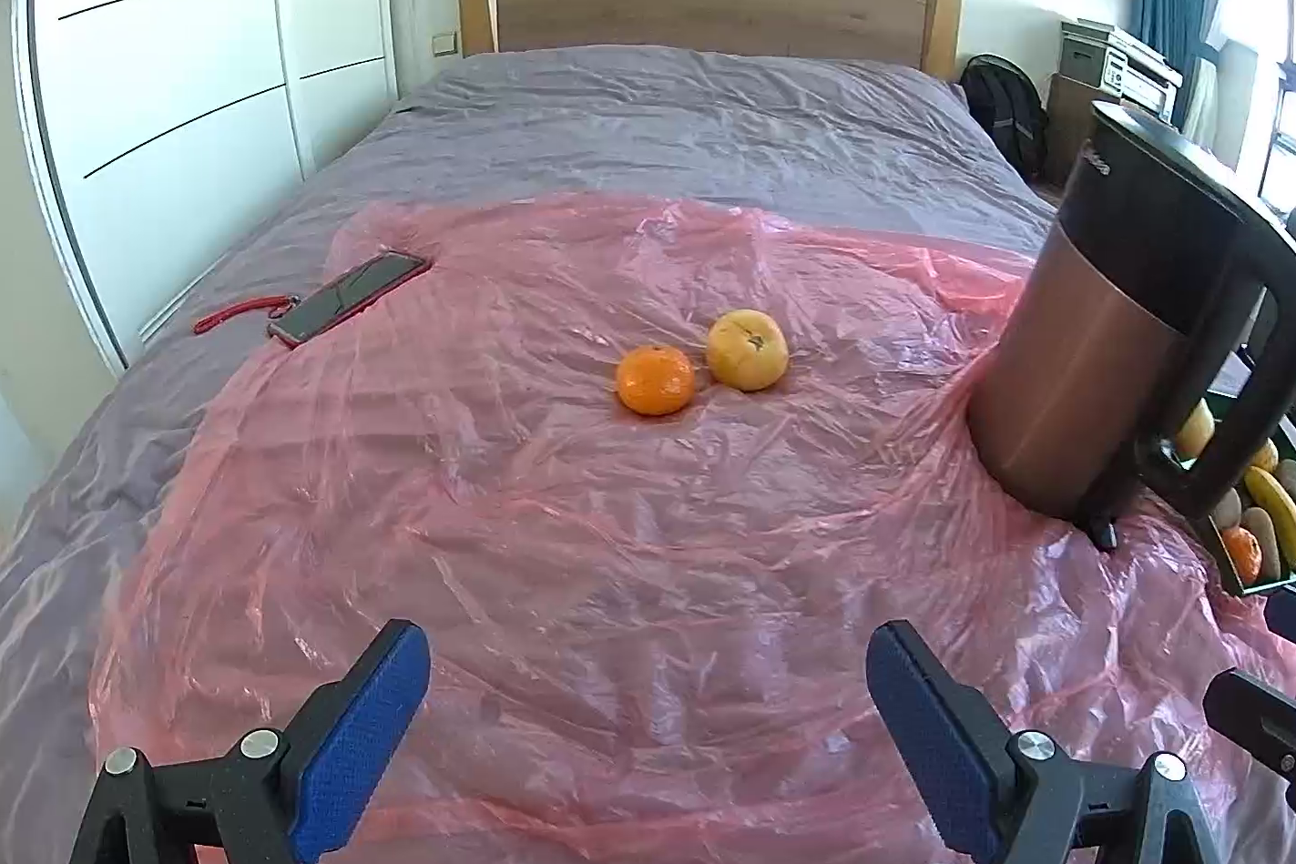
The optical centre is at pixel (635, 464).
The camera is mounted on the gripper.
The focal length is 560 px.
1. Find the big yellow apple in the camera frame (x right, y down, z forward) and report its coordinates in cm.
6.0, -7.3, 32.0
